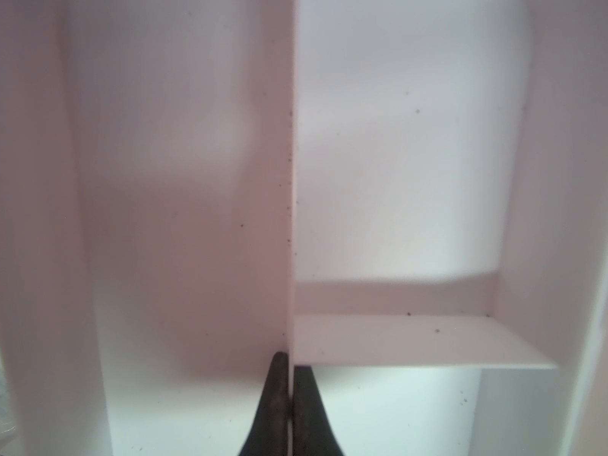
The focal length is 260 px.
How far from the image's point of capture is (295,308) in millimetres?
94

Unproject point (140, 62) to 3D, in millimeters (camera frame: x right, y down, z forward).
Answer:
(-51, -48, 75)

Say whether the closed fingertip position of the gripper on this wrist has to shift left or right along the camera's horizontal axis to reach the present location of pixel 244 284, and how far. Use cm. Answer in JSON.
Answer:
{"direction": "left", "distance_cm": 1.7}

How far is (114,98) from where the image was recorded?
0.254 feet

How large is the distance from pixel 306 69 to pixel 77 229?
0.298 feet

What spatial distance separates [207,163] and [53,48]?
5.5 centimetres

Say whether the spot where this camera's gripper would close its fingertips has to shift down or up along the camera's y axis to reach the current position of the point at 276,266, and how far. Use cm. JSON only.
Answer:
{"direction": "up", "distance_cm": 3.6}

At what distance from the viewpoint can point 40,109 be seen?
0.234 feet

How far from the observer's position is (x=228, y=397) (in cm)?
10.4

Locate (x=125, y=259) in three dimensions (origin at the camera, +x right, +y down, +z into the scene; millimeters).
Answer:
(-64, 11, 89)

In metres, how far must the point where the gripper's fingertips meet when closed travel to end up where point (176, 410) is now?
0.054

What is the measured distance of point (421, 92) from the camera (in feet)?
0.255

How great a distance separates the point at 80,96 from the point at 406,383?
0.482ft

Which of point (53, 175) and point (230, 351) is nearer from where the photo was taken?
point (53, 175)

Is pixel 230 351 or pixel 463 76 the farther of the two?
pixel 230 351

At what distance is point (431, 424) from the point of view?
0.106 meters

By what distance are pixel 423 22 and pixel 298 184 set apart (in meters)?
0.056

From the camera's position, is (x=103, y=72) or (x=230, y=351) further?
(x=230, y=351)

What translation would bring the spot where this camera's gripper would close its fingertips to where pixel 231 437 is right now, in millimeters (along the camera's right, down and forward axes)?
(-26, 34, 12)

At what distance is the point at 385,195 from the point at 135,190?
8.3 cm

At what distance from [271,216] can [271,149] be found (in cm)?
2.1

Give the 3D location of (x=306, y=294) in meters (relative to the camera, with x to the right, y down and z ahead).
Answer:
(0.000, 0.023, 0.093)

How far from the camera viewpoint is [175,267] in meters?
0.091

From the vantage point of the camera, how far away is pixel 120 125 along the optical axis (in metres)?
0.079

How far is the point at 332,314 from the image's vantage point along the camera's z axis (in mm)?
95
